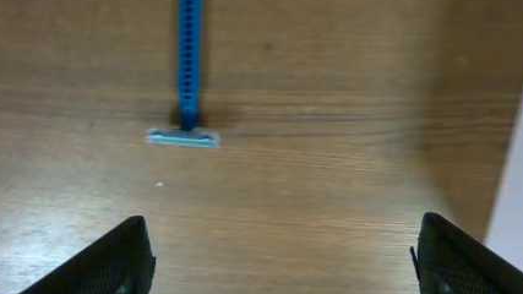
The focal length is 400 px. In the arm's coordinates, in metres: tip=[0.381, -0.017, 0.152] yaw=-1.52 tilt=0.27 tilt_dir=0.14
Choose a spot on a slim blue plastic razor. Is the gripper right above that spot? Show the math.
Slim blue plastic razor: at (184, 136)
Where the gripper would land: (292, 101)
Gap right in the image ≈ -0.069 m
Gap up in the image ≈ -0.024 m
Image right, in the arm's axes = (cos(yaw), sin(yaw)) = (cos(-1.52), sin(-1.52)) = (0.051, -0.999)
Image up, in the arm's axes = (-sin(yaw), cos(yaw)) = (0.999, 0.051)
Move = gap right × image right + gap up × image up = -0.069 × (0.051, -0.999) + (-0.024) × (0.999, 0.051) = (-0.027, 0.068) m
New position = tip + move = (0.381, -0.017) + (-0.027, 0.068) = (0.354, 0.051) m
Distance to move = √((-0.027)² + 0.068²) = 0.073 m
Lined up (within 0.02 m)? 0.073 ≥ 0.02, so no
